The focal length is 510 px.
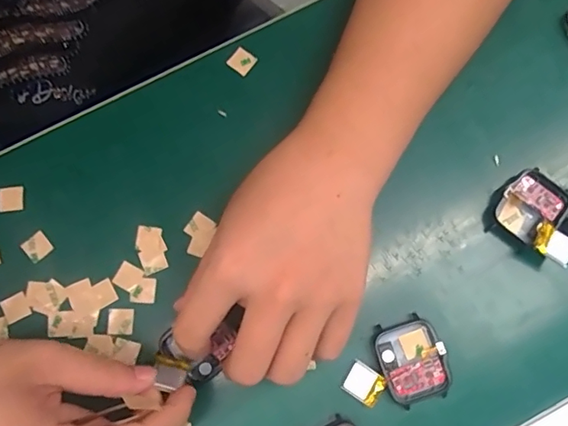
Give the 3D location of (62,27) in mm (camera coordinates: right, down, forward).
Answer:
(-139, -116, 316)

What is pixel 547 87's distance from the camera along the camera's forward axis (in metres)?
0.34

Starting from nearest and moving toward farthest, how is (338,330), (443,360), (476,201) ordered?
1. (338,330)
2. (443,360)
3. (476,201)

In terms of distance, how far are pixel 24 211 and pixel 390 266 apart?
23.5cm

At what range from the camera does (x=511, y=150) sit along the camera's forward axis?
12.70 inches

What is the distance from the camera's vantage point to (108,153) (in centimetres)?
32.9

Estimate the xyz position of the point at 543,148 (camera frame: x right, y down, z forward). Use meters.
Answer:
(0.165, -0.041, 0.322)

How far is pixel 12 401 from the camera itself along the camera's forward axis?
22.4cm

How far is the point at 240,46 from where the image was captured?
0.34 metres

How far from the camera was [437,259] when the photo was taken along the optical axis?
311mm

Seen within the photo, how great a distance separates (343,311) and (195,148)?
150 mm

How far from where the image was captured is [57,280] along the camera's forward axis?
31.3cm

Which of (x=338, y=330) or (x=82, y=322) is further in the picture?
(x=82, y=322)

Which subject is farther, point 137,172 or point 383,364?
point 137,172

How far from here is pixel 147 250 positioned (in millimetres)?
317

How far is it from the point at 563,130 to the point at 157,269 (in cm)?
27.3

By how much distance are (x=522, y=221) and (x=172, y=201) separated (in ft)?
0.72

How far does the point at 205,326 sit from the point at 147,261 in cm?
8.8

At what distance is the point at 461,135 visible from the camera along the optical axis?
1.079 ft

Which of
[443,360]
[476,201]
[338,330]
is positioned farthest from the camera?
[476,201]

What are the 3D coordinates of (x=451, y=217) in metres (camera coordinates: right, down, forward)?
(0.104, 0.003, 0.315)

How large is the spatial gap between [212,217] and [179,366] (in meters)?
0.09
